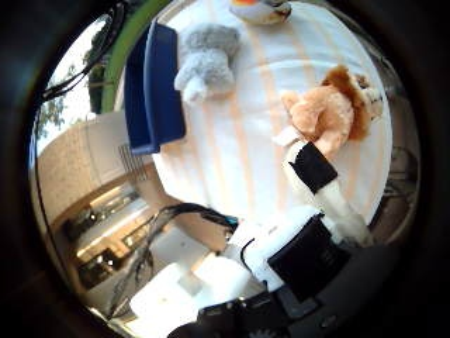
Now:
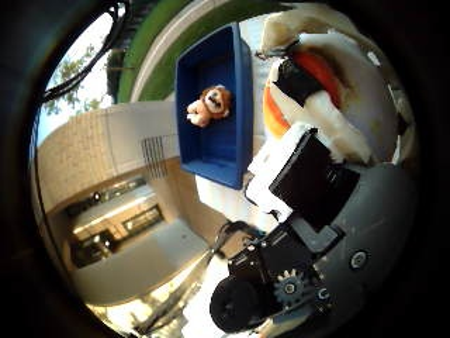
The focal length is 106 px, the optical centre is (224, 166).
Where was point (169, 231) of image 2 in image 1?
[168, 241]
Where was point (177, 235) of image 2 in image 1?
[177, 244]
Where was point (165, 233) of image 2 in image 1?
[164, 243]
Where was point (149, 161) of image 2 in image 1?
[129, 168]
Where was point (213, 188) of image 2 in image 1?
[169, 173]
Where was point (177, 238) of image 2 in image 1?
[177, 246]
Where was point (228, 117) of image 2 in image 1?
hidden
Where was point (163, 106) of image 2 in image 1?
hidden
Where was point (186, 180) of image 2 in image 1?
hidden
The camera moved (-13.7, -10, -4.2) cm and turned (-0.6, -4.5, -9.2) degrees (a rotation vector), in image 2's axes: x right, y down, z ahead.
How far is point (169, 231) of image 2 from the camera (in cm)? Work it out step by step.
Same point in image 1: (168, 241)
Lens distortion: too large to triangulate
Depth by eye ≈ 340.5 cm
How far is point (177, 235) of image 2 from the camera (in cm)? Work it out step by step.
Same point in image 1: (177, 244)
Lens distortion: too large to triangulate
Depth by eye ≈ 322.2 cm
